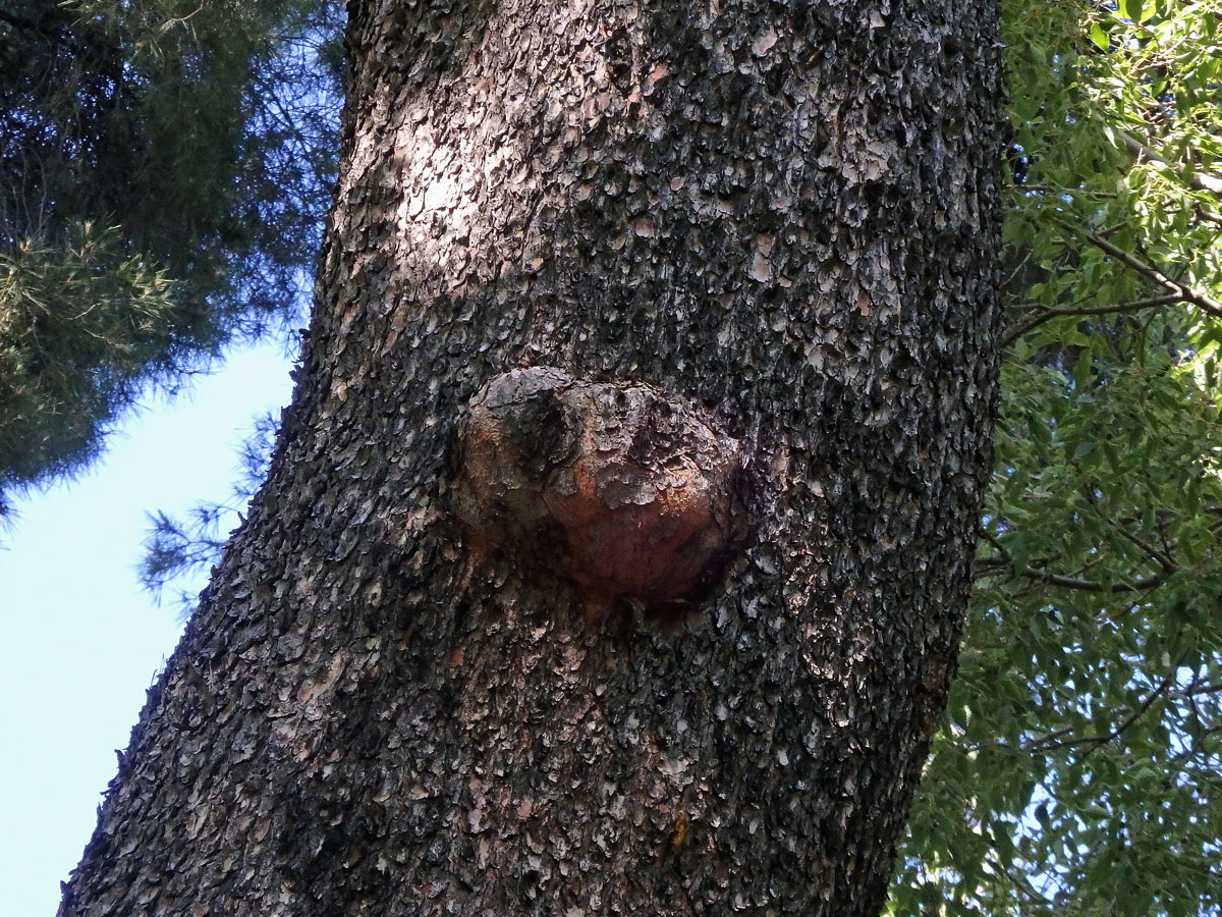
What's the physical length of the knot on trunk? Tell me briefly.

0.24 meters end to end.

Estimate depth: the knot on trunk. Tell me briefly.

Roughly 1.33 meters from the viewpoint.

